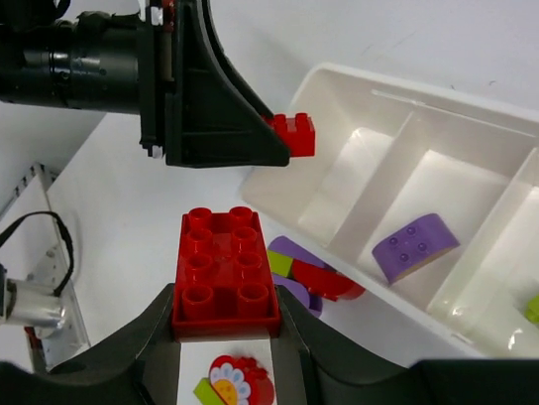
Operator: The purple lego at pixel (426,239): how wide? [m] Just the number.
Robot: 0.033
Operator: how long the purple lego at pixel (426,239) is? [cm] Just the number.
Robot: 5.9
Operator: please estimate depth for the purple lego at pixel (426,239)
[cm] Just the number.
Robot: 30.9
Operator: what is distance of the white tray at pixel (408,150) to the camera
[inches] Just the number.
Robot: 12.7
